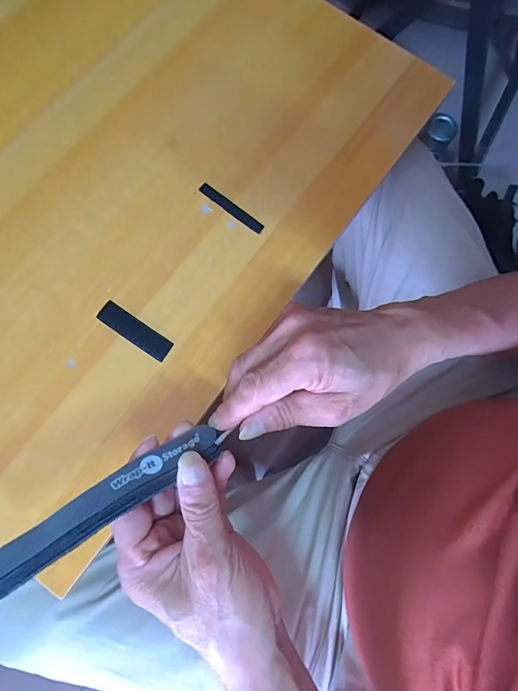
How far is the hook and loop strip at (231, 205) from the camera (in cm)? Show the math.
Opposite edges: (201, 186), (262, 231)
Physical size ≈ 7.0 cm
Size in the image = √((262 - 201)² + (231 - 186)²) = 76 px
Focal length ≈ 380 px
Depth = focal length · physical size / size in the image = 380 · 7.0 / 76 = 35.0 cm
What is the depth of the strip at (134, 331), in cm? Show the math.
Opposite edges: (101, 308), (167, 354)
Physical size ≈ 6.9 cm
Size in the image = √((167 - 101)² + (354 - 308)²) = 80 px
Depth = focal length · physical size / size in the image = 380 · 6.9 / 80 = 32.8 cm
